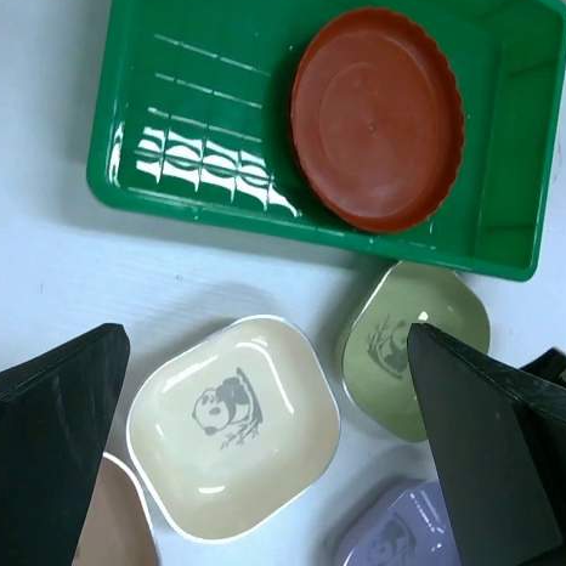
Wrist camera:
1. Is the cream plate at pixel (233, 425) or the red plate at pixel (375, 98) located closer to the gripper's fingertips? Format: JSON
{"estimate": "cream plate"}
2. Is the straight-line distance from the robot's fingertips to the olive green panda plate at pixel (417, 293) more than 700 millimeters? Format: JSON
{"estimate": false}
